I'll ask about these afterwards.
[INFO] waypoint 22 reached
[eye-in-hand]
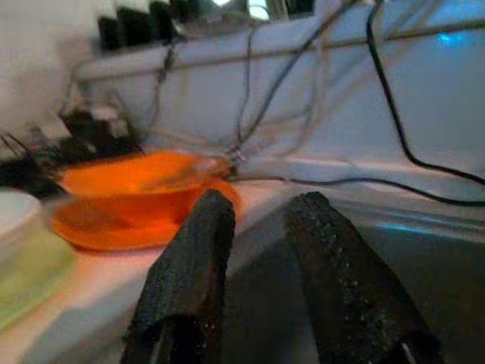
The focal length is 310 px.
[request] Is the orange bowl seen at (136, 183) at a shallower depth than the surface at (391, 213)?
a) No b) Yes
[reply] a) No
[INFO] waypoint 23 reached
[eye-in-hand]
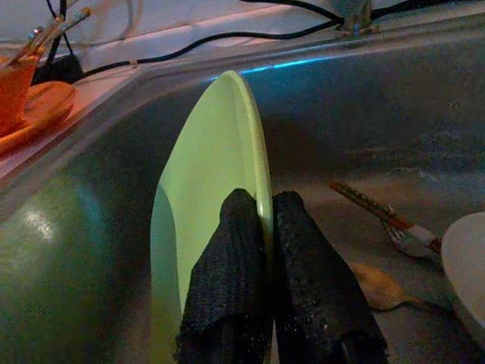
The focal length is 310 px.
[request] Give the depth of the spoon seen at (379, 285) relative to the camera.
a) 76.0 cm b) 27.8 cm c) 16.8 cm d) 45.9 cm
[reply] b) 27.8 cm
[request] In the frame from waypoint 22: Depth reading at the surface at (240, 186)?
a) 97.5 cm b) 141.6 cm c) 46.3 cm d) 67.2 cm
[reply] c) 46.3 cm
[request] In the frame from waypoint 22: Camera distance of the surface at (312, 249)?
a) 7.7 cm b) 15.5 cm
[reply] a) 7.7 cm
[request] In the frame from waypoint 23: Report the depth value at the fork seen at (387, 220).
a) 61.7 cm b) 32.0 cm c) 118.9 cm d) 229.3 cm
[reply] b) 32.0 cm
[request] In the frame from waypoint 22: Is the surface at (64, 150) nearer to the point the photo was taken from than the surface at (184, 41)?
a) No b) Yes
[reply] a) No
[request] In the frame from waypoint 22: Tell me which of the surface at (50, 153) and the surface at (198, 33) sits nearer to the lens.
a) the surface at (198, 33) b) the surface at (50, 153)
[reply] a) the surface at (198, 33)
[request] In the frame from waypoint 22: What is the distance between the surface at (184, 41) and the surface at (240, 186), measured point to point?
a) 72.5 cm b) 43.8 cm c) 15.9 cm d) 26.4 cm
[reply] d) 26.4 cm
